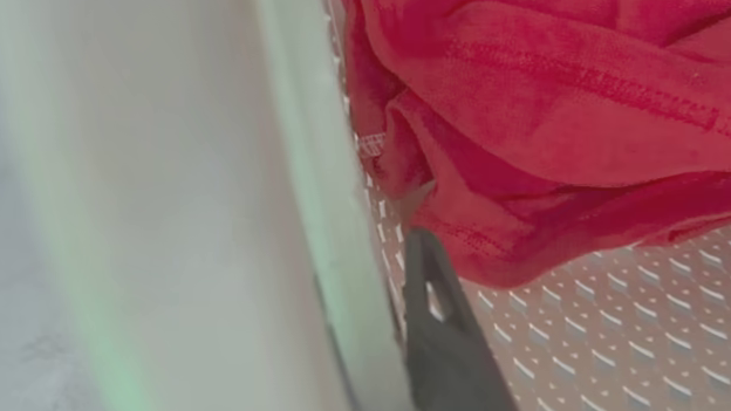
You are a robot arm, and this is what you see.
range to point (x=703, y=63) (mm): 164
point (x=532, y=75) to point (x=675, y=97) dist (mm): 42
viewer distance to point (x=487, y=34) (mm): 171
